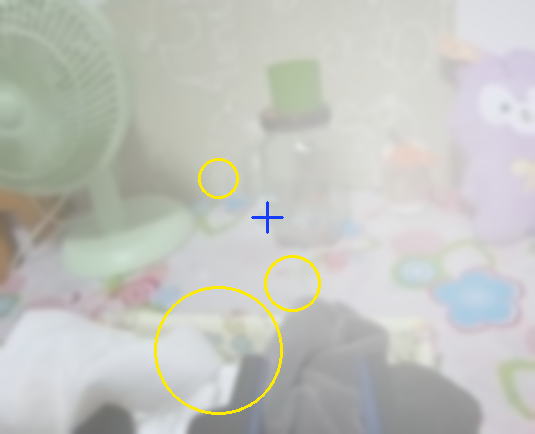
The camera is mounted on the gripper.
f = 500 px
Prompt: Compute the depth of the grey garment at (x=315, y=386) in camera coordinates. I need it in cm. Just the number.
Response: 10.9

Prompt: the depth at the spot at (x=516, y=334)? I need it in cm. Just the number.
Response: 34.7

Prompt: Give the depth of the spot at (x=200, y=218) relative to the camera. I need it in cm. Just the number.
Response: 62.0

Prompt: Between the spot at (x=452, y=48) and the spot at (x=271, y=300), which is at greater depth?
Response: spot at (x=452, y=48)

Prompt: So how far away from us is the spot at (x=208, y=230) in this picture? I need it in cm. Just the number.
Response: 58.7

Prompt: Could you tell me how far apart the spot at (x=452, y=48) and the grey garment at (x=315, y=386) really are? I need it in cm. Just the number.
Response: 50.4

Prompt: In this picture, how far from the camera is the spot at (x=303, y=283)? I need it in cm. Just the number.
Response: 46.1

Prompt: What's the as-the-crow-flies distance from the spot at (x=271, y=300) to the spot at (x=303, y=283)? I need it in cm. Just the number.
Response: 3.7

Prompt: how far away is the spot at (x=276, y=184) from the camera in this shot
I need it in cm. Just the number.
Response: 48.8

